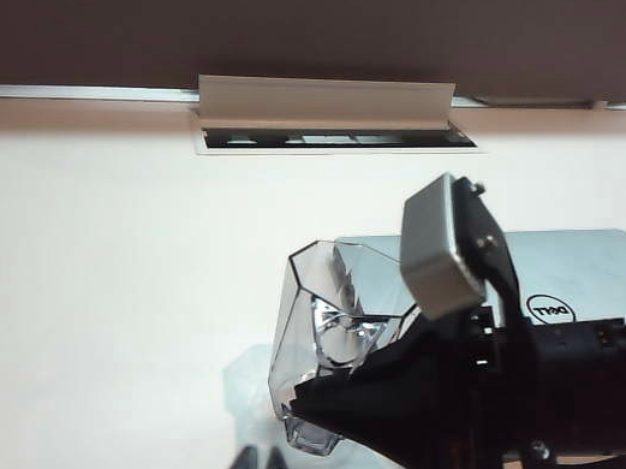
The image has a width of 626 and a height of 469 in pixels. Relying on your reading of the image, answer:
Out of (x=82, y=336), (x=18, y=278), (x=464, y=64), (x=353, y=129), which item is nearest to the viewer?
(x=82, y=336)

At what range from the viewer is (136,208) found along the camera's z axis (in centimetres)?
53.6

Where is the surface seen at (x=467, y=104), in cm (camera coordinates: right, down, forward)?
(25.1, -21.1, 89.2)

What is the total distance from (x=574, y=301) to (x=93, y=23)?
0.600m

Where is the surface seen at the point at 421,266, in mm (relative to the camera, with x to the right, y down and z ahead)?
(38, 11, 192)

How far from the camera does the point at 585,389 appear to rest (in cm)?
21.6

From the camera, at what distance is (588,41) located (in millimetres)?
836

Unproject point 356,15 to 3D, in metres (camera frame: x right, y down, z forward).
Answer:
(0.056, -0.285, 0.719)

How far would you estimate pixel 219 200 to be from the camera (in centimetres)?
56.8

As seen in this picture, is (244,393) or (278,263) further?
(278,263)

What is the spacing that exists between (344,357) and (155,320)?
196 mm

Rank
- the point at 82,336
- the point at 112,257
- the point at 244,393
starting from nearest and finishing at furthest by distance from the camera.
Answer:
the point at 244,393, the point at 82,336, the point at 112,257

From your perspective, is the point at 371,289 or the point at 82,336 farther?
the point at 371,289

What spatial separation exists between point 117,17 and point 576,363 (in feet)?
2.066

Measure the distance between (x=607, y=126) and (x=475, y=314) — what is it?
2.533 feet

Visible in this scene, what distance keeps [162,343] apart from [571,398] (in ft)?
0.924

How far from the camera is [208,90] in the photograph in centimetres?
70.9

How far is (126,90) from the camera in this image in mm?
731

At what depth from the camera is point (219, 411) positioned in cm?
35.7

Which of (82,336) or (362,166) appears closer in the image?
(82,336)

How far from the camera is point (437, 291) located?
194 millimetres

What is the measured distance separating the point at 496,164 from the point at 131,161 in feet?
1.497

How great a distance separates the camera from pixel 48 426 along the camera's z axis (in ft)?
1.098
